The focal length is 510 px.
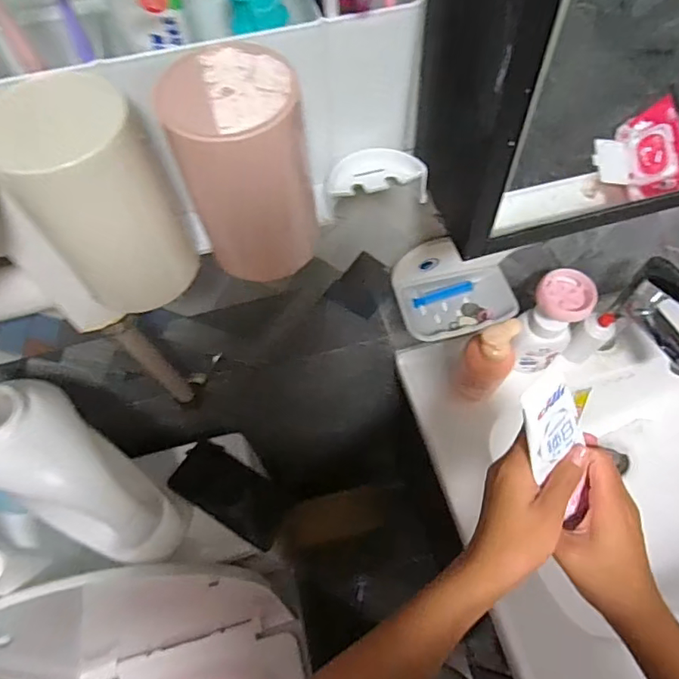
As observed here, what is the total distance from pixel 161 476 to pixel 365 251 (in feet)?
1.301

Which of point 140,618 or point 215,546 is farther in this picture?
point 140,618

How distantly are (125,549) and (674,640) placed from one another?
477 millimetres

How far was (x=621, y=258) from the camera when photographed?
659 millimetres

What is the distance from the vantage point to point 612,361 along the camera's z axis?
2.318 feet

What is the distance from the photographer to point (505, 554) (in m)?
0.356

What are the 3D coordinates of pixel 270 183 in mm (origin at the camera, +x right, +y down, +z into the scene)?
(-38, -87, 288)

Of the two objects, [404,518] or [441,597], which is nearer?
[441,597]

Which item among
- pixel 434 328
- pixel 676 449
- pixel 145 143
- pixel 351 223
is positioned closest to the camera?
pixel 145 143

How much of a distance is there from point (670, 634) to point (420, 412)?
1.204 feet

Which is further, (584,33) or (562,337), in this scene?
(584,33)

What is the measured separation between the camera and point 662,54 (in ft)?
2.784

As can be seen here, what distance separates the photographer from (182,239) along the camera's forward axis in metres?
0.308

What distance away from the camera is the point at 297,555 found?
999mm

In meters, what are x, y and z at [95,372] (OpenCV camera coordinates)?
(-0.274, 0.038, 0.580)

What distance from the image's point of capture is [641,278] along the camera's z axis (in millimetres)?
602

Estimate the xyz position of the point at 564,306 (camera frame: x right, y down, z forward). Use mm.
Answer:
(255, -37, 570)

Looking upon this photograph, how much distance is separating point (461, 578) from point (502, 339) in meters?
0.274

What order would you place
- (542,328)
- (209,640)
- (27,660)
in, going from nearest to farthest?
(542,328) → (209,640) → (27,660)

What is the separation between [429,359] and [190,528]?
0.376m

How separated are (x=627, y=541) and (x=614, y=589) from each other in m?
0.034

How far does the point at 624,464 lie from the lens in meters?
0.770

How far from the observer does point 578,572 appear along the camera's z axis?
352mm
